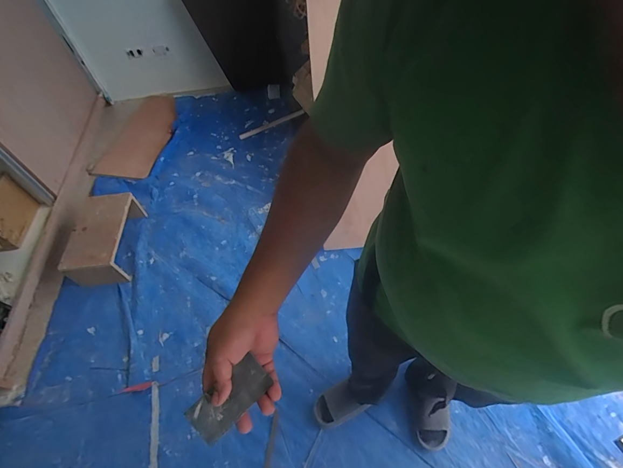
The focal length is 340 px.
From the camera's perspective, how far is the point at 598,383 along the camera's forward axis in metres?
0.269

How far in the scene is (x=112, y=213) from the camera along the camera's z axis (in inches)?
59.97

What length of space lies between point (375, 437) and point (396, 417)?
0.096 metres

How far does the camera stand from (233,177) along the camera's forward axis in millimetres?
1808

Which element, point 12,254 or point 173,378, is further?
point 12,254

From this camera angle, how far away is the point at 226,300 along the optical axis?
4.713 feet

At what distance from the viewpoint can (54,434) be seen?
1191 millimetres

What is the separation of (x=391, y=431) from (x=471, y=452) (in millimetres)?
253

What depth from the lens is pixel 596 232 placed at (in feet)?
0.598

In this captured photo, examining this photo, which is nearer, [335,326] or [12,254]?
[335,326]

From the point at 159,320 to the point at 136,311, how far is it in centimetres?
12.0

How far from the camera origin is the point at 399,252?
0.368m

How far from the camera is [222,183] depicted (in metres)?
1.776

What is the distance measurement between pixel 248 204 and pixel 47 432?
1161mm

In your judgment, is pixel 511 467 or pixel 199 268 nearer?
pixel 511 467

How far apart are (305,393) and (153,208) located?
1.197 metres

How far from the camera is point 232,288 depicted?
1.461 metres

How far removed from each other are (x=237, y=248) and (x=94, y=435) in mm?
845

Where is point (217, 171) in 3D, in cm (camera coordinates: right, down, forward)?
(-50.9, -33.7, 182.9)

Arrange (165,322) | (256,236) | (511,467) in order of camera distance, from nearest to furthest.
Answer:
(511,467)
(165,322)
(256,236)

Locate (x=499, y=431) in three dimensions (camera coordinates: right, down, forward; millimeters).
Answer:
(618, 648, 1109)

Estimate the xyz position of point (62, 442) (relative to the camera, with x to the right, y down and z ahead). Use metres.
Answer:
(-0.863, 0.721, 1.170)

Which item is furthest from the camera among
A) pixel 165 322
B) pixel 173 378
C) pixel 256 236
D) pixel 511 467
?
pixel 256 236
